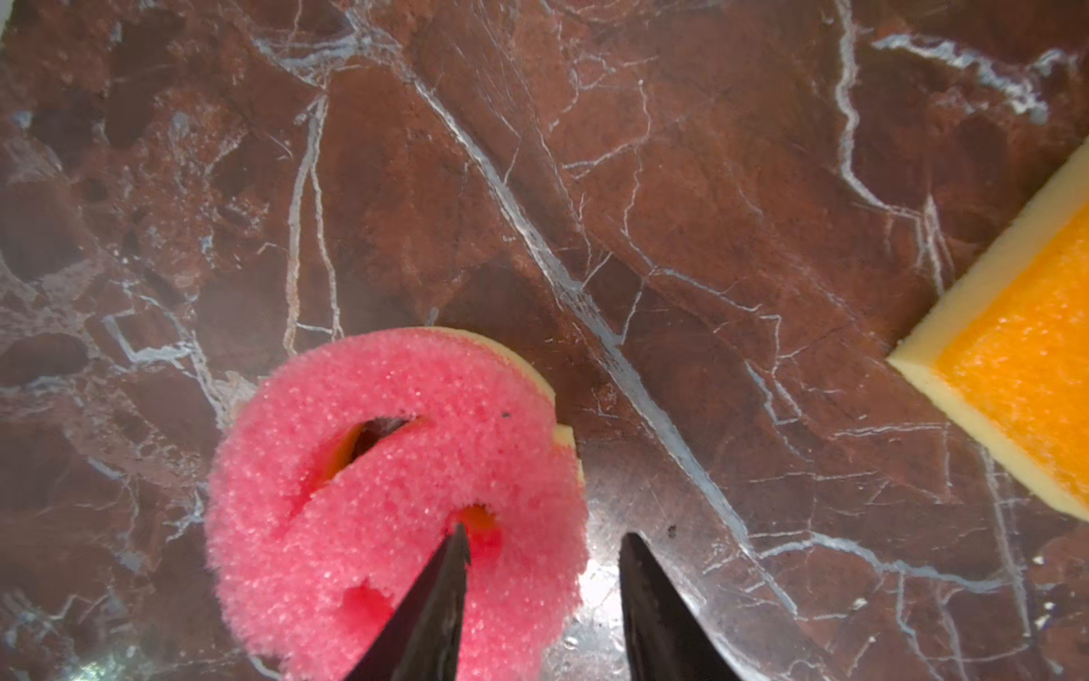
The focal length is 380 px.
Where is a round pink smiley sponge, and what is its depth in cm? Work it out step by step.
Location: (326, 528)
Edges: (210, 504), (585, 504)
Apparent span = 585 − 210 = 375 px
Physical span ≈ 9.7 cm
Distance = focal length × physical span ÷ apparent span = 380 × 9.7 ÷ 375 = 9.8 cm
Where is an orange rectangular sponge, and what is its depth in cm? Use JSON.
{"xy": [981, 386], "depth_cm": 10.3}
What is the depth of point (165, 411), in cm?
13.7
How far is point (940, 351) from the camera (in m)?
0.106
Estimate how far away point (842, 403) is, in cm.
12.4
